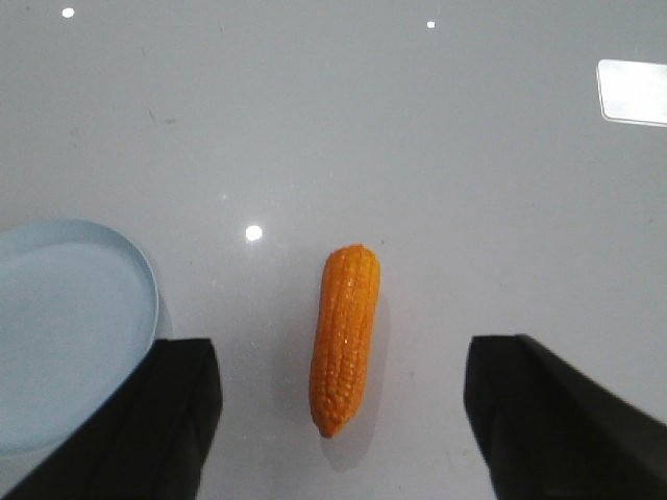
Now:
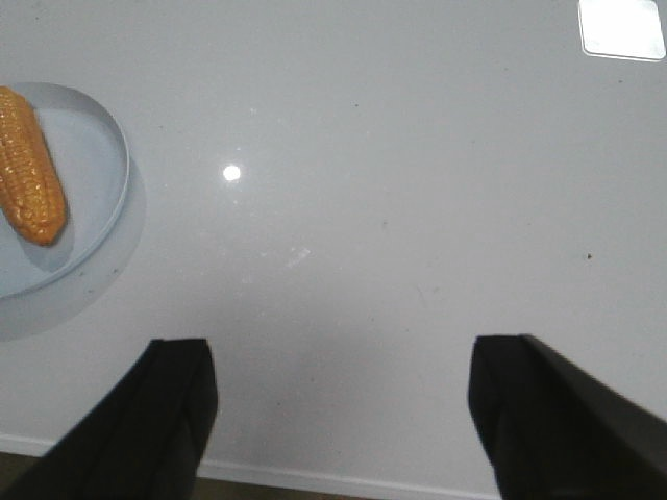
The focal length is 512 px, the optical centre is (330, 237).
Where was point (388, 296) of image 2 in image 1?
[414, 456]
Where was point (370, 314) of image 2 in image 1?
[396, 476]
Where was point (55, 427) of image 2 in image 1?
out of view
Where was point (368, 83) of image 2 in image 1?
[392, 216]
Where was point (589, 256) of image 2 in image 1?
hidden
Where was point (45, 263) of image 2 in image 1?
[67, 409]
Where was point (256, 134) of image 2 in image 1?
[281, 270]
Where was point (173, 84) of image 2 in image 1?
[201, 216]
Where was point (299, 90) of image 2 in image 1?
[324, 222]
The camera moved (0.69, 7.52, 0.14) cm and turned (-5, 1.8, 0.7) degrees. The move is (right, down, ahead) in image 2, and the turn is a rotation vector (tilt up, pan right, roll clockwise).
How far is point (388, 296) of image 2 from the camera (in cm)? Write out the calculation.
In image 1: (414, 456)
Lens distortion: small
Corrected for the turn = (414, 456) rotated by (5, -1.8, -0.7) degrees = (397, 403)
Parallax in y = 403 − 296 = 107 px
Pixels from centre = 403 − 237 = 166 px
Depth = (focal length × move down − pixels from centre × move ahead) ÷ parallax = (512 × 7.52 − 166 × 0.14) ÷ 107 = (3850.24 − 23.24) ÷ 107 = 3827 ÷ 107 = 35.8 cm
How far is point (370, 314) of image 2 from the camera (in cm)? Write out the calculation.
In image 1: (396, 476)
Lens distortion: small
Corrected for the turn = (396, 476) rotated by (5, -1.8, -0.7) degrees = (380, 422)
Parallax in y = 422 − 314 = 108 px
Pixels from centre = 422 − 237 = 185 px
Depth = (focal length × move down − pixels from centre × move ahead) ÷ parallax = (512 × 7.52 − 185 × 0.14) ÷ 108 = (3850.24 − 25.9) ÷ 108 = 3824.34 ÷ 108 = 35.4 cm
